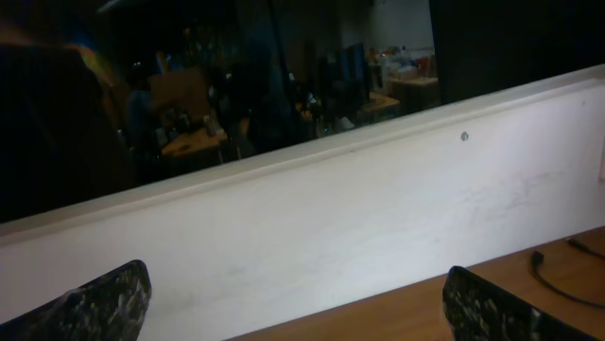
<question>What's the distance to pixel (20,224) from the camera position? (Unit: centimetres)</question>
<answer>56.9</answer>
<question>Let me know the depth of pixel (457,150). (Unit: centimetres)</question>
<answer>63.8</answer>
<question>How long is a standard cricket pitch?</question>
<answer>A standard cricket pitch is 22 yards long, about 20 metres.</answer>
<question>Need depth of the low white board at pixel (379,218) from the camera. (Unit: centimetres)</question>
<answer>66.0</answer>
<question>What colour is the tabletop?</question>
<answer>The tabletop is brown.</answer>
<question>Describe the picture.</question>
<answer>A low white wall or panel runs behind a brown wooden surface with dark cable ends on the right, dark glass above reflects or shows a room with tables, and two dark gripper tips poke in at the bottom.</answer>
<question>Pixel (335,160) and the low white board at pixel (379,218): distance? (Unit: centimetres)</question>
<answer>16.9</answer>
